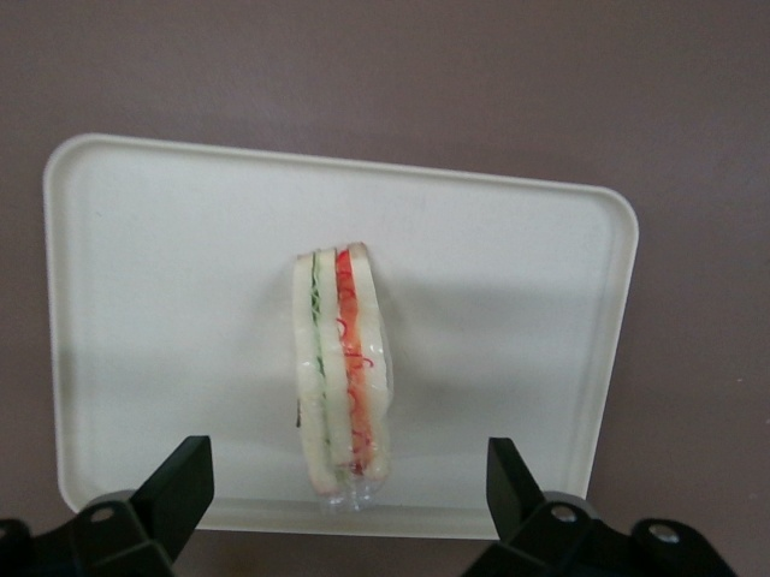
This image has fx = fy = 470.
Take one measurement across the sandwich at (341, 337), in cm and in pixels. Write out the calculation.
Actual size ≈ 15.3 cm
Edge pixels: (336, 249), (351, 497)
Size in the image = sqrt((351 - 336)^2 + (497 - 249)^2) = 248 px
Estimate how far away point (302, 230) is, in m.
0.306
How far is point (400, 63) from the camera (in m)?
0.291
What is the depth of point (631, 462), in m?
0.359
